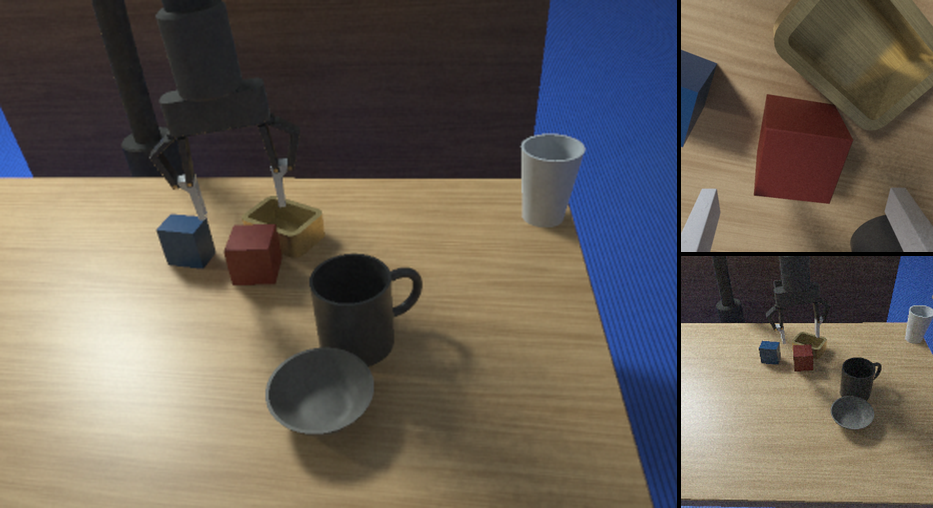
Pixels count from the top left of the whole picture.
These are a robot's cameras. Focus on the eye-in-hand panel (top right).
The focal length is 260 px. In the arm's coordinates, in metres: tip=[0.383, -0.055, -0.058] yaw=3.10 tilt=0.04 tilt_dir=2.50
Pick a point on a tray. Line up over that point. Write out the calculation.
Tray: at (863, 54)
Spot straight below the gripper: (797, 160)
Error right in the picture: about 0.047 m
Error up in the picture: about 0.051 m
Picture right, in the arm's axes = (cos(yaw), sin(yaw)) = (cos(3.10), sin(3.10)) = (-0.999, 0.042)
Picture up, in the arm's axes = (-sin(yaw), cos(yaw)) = (-0.042, -0.999)
Move = error right * picture right + error up * picture up = 0.047 * (-0.999, 0.042) + 0.051 * (-0.042, -0.999) = (-0.049, -0.049) m
Target = tip + move = (0.383, -0.055) + (-0.049, -0.049) = (0.334, -0.104) m
Distance to move = sqrt((-0.049)^2 + (-0.049)^2) = 0.069 m
Already lined up (within 0.02 m)? 0.069 >= 0.02, so no
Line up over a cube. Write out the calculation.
Cube: at (800, 150)
Spot straight below the gripper: (797, 160)
Error right in the picture: about 0.002 m
Error up in the picture: about 0.008 m
Picture right, in the arm's axes = (cos(yaw), sin(yaw)) = (cos(3.10), sin(3.10)) = (-0.999, 0.042)
Picture up, in the arm's axes = (-sin(yaw), cos(yaw)) = (-0.042, -0.999)
Move = error right * picture right + error up * picture up = 0.002 * (-0.999, 0.042) + 0.008 * (-0.042, -0.999) = (-0.002, -0.008) m
Target = tip + move = (0.383, -0.055) + (-0.002, -0.008) = (0.381, -0.063) m
Distance to move = sqrt((-0.002)^2 + (-0.008)^2) = 0.008 m
Already lined up (within 0.02 m)? 0.008 < 0.02, so yes
